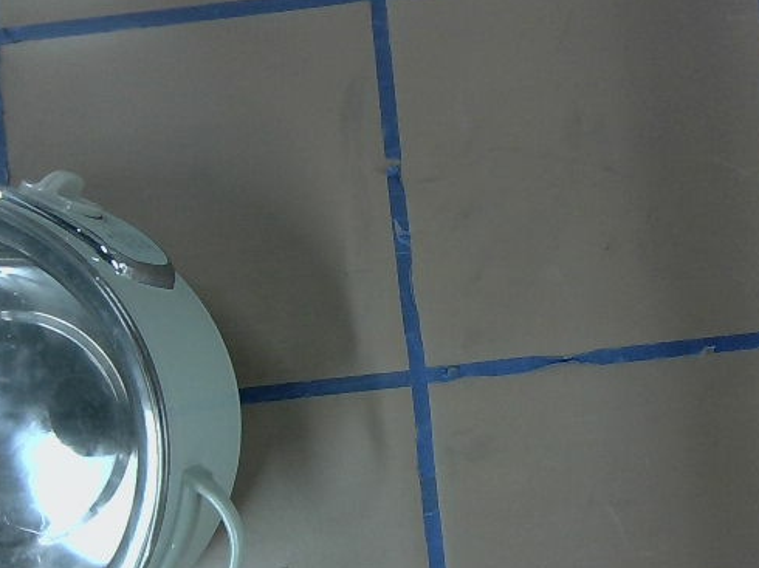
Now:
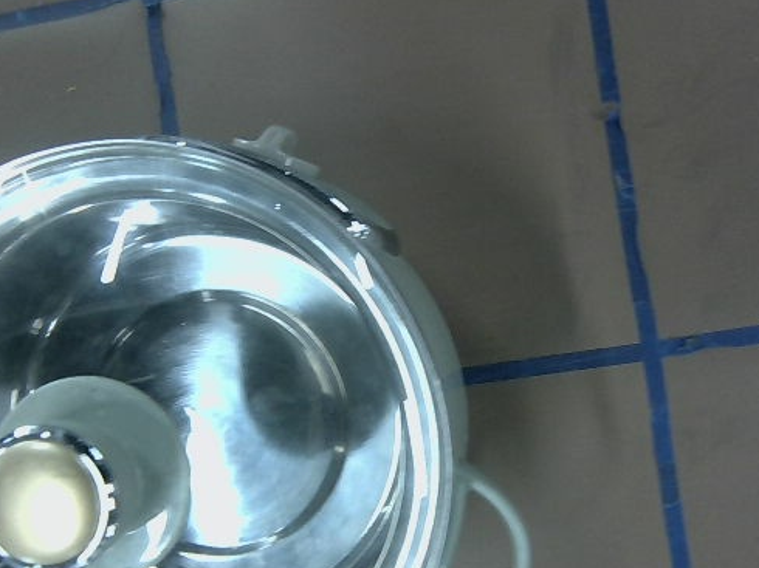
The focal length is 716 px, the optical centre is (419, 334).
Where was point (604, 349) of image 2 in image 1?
[379, 374]
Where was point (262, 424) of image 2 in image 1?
[57, 432]
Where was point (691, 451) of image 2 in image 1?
[451, 466]
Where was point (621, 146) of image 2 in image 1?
[399, 197]
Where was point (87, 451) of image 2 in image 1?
out of view
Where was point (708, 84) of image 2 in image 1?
[475, 147]
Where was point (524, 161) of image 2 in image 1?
[314, 206]
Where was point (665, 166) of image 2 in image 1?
[435, 217]
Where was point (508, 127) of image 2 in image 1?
[302, 176]
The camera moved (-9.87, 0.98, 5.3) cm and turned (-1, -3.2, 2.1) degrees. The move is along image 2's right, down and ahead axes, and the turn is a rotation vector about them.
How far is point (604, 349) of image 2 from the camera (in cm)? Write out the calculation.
In image 1: (379, 374)
Lens distortion: small
With the camera's turn undone = (379, 374) rotated by (1, 3.2, -2.1) degrees = (420, 362)
Parallax in x = 420 − 604 = -184 px
Pixels from centre = 420 − 419 = 1 px
Depth = (focal length × move right − pixels from centre × move ahead) / parallax = (716 × (-9.87) − 1 × 5.3) / (-184) = (-7066.92 − 5.3) / (-184) = -7072.22 / (-184) = 38.4 cm
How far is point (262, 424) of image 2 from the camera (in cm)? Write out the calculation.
In image 1: (57, 432)
Lens distortion: small
With the camera's turn undone = (57, 432) rotated by (1, 3.2, -2.1) degrees = (110, 429)
Parallax in x = 110 − 262 = -152 px
Pixels from centre = 110 − 419 = -309 px
Depth = (focal length × move right − pixels from centre × move ahead) / parallax = (716 × (-9.87) − (-309) × 5.3) / (-152) = (-7066.92 − (-1637.7)) / (-152) = -5429.22 / (-152) = 35.7 cm
